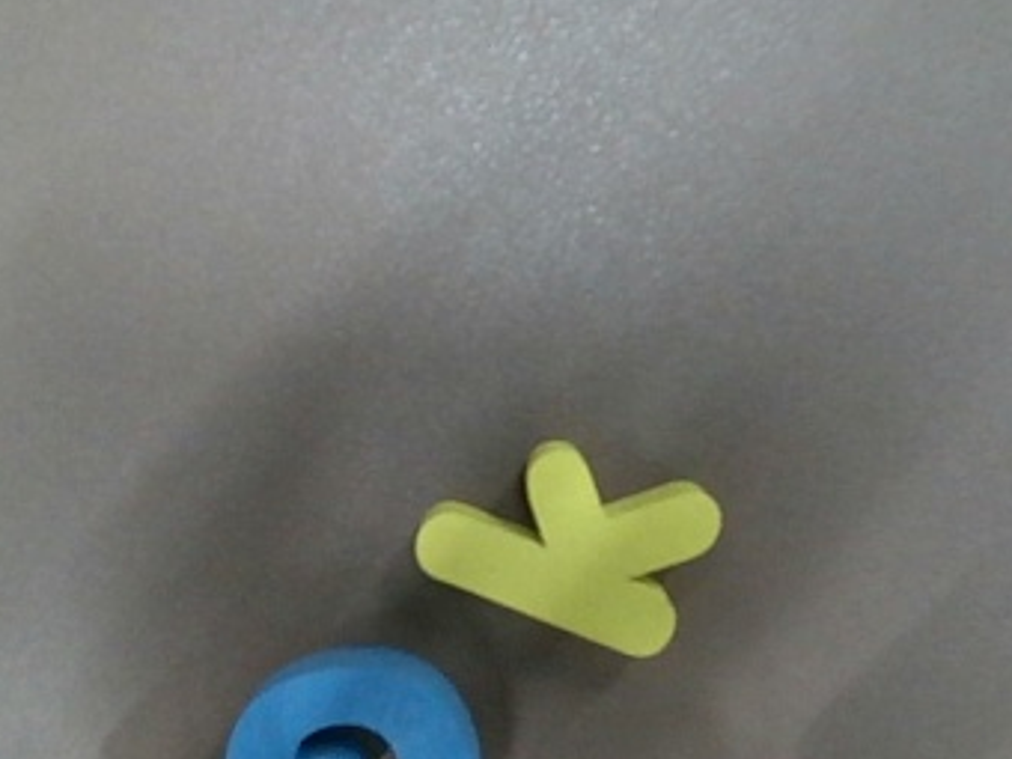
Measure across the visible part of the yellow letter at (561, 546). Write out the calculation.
Physical size ≈ 1.9 cm
Edges: (533, 620), (591, 473)
Size in pixels = √((591 - 533)² + (620 - 473)²) = 158 px
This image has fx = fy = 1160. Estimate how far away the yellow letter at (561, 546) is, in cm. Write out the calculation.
Distance from the camera = focal length × physical size / size in pixels = 1160 × 1.9 / 158 = 13.9 cm
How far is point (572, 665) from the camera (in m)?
0.148
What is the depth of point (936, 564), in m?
0.147
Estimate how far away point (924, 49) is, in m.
0.140
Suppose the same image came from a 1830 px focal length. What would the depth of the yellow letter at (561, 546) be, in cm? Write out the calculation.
Distance from the camera = focal length × physical size / size in pixels = 1830 × 1.9 / 158 = 22.0 cm
